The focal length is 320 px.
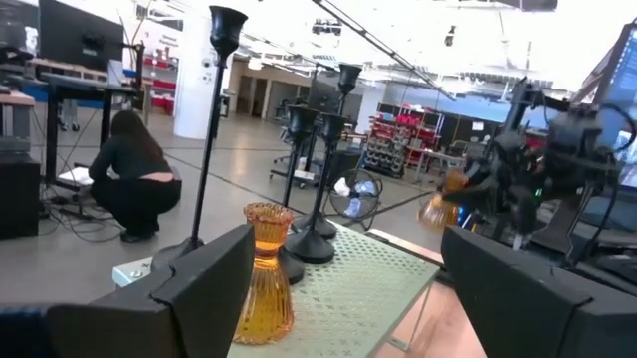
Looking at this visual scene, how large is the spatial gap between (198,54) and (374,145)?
10.515ft

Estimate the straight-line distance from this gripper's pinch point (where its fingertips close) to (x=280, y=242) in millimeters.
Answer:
136

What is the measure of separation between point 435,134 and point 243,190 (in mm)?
3187

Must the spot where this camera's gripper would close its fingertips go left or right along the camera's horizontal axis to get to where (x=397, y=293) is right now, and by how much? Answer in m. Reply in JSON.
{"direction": "right", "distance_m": 0.069}

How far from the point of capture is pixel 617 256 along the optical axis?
0.808m

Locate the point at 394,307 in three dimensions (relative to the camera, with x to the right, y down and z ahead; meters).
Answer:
(0.070, 0.121, 0.308)

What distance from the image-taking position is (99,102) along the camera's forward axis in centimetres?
278.5

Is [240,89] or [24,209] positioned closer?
[24,209]

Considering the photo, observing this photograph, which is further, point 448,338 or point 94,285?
point 94,285

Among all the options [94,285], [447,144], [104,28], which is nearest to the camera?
[94,285]

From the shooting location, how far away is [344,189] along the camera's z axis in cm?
353.4

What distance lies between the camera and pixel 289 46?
5445 mm

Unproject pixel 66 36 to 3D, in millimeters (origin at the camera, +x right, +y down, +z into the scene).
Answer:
(-1864, -1065, 2328)

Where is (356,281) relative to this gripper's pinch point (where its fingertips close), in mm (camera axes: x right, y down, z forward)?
(28, 87, 233)

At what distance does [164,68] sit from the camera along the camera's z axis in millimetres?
5293

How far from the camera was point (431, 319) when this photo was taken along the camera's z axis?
1.795 ft

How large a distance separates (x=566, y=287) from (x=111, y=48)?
336.3cm

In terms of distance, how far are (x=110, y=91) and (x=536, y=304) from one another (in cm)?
334.8

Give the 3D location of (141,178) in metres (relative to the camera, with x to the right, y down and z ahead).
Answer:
(-1.203, -0.023, 2.147)

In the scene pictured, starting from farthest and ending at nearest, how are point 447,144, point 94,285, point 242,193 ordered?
point 447,144
point 242,193
point 94,285

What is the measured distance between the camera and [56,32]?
7.443 feet

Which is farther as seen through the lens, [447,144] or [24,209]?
[447,144]

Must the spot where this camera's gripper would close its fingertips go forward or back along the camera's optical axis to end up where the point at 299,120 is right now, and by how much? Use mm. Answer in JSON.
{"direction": "forward", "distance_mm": 193}

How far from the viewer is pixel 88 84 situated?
8.203 ft

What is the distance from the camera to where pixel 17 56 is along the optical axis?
7.528 ft

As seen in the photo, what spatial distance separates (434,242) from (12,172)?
340.3 cm

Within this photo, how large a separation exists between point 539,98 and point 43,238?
2745 millimetres
